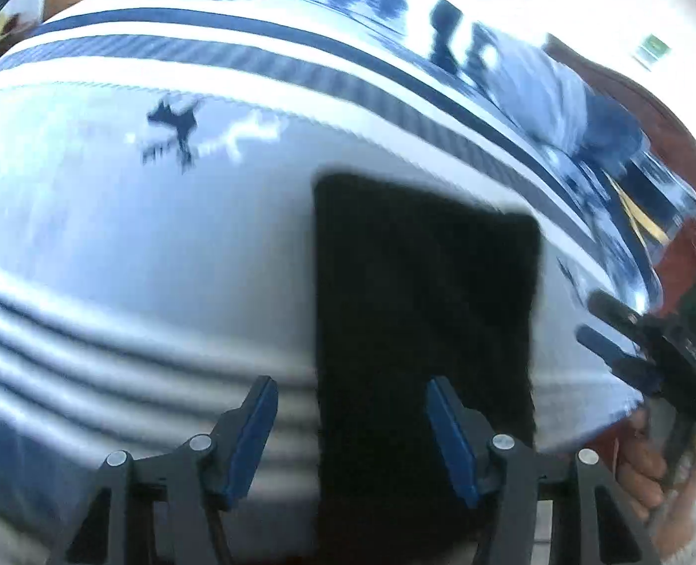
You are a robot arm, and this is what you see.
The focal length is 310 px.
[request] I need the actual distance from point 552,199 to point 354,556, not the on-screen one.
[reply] 745 mm
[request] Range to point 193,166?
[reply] 211 mm
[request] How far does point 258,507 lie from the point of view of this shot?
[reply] 140 mm
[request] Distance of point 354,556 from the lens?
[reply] 140 mm
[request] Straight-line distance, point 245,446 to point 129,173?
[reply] 224 mm
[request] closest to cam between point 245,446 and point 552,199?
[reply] point 245,446
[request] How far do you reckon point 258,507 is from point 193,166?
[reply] 249 mm
